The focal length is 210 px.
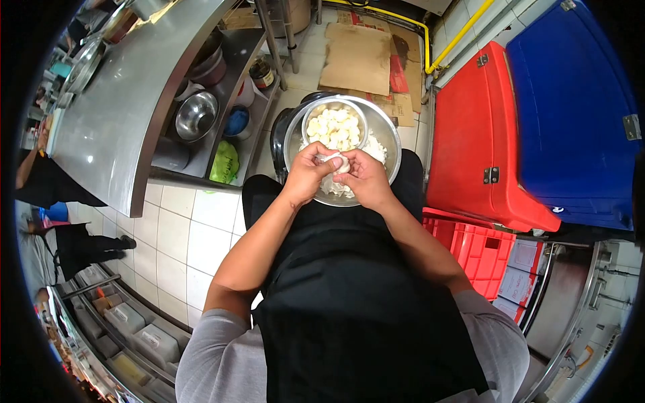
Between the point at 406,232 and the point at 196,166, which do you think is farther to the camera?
the point at 196,166

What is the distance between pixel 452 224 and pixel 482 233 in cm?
13.0

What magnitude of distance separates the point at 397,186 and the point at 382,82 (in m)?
0.88

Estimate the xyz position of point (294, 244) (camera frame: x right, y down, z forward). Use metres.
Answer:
(-0.084, 0.099, 0.440)

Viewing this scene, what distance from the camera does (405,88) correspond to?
1119 mm

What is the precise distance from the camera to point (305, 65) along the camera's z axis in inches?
43.84

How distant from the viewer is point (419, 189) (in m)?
0.63

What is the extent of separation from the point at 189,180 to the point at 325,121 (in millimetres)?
409

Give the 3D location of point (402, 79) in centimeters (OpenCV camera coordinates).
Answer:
(44.7, -77.3, 112.0)

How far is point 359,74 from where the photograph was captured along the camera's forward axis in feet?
3.62

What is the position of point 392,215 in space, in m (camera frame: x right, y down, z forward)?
(0.120, 0.034, 0.407)

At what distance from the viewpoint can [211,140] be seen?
1.808 ft

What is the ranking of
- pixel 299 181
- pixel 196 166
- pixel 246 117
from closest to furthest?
pixel 299 181 < pixel 196 166 < pixel 246 117

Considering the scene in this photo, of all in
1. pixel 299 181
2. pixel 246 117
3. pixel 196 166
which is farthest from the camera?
pixel 246 117

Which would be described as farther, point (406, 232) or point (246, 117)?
point (246, 117)

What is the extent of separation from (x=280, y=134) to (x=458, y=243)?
0.70 metres

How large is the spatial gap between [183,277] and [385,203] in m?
1.29

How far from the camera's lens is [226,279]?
1.100 ft

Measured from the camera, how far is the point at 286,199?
1.304 ft

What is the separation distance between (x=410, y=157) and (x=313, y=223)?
0.37 meters

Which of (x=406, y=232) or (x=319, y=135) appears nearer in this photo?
(x=406, y=232)

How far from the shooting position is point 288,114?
59.9 cm

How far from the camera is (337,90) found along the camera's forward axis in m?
1.13
